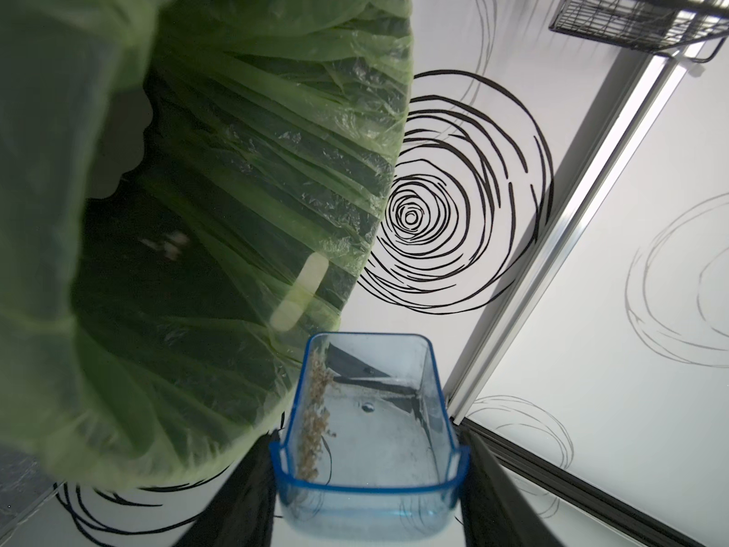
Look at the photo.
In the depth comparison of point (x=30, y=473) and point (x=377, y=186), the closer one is point (x=377, y=186).
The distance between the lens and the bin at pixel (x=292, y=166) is 8.6 inches.
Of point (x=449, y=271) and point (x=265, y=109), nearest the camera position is point (x=265, y=109).
